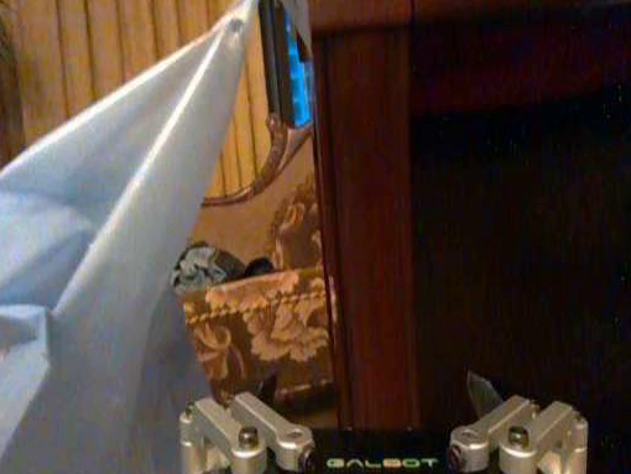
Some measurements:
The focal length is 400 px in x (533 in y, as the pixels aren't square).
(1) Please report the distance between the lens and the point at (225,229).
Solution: 1885 millimeters
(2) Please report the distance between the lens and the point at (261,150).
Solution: 2481 millimeters
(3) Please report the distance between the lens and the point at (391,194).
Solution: 304 millimeters
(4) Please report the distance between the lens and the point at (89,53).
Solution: 2492 millimeters
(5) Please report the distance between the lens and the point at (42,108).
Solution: 2474 millimeters
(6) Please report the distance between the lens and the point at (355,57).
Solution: 276 millimeters
